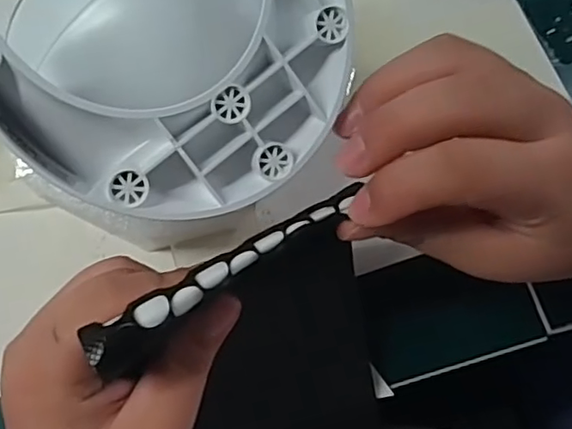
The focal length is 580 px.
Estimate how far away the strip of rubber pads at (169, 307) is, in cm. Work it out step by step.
Opposite edges: (78, 337), (361, 185)
Real size ≈ 9.8 cm
Size in pixels = sqrt((361 - 78)^2 + (337 - 185)^2) = 321 px
Distance from the camera = focal length * real size / size in pixels = 580 * 9.8 / 321 = 17.7 cm
